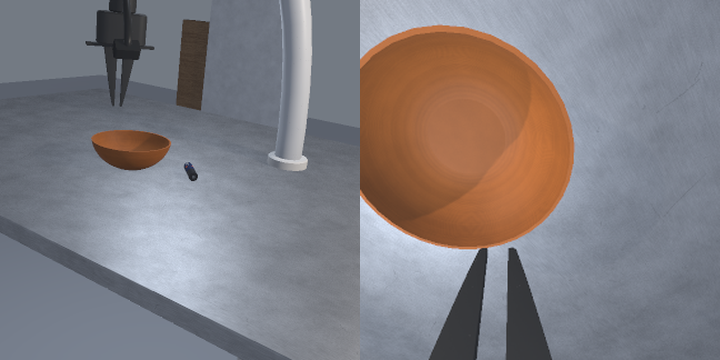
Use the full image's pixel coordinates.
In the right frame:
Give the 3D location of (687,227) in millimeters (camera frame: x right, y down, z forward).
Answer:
(158, 56, 314)

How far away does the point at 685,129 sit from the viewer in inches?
10.18

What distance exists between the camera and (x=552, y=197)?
22.0cm

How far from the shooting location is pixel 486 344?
0.398 meters

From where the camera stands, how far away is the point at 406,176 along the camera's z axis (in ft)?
0.751

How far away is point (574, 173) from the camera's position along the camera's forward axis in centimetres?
26.7

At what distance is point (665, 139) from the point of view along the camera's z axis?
0.857ft

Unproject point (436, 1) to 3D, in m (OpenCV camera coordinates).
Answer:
(-0.072, -0.117, 0.194)

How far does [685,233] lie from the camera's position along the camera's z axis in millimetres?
319

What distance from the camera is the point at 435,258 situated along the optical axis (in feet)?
0.990
